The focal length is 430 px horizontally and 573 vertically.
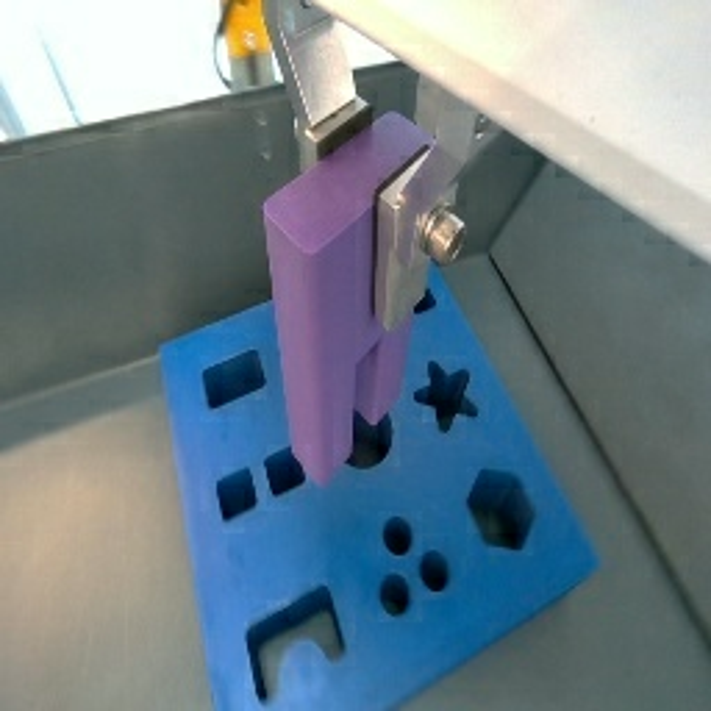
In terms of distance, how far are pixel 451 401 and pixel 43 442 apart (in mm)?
329

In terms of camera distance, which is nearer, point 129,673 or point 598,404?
point 129,673

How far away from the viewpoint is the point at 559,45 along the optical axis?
6.5 cm

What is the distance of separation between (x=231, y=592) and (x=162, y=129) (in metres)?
0.243

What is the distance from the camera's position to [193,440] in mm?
295

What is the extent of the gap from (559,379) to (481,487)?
0.432ft

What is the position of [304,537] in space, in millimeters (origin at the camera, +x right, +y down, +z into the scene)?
(-27, 84, 266)

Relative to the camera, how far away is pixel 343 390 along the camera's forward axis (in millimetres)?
157

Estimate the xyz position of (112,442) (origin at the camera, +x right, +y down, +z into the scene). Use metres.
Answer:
(-0.190, 0.053, 0.347)

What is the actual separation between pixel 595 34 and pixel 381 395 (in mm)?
138

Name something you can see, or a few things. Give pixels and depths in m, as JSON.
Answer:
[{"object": "block", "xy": [329, 306], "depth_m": 0.128}]

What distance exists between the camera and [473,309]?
41.6 centimetres

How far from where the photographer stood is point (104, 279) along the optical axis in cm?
34.4

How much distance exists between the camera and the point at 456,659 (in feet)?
0.776

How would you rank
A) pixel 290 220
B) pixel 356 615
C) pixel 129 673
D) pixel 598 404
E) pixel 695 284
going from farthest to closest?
pixel 598 404 → pixel 695 284 → pixel 129 673 → pixel 356 615 → pixel 290 220

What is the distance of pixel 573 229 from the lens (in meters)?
0.384

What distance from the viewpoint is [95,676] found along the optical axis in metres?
0.274

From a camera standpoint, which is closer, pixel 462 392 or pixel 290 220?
pixel 290 220
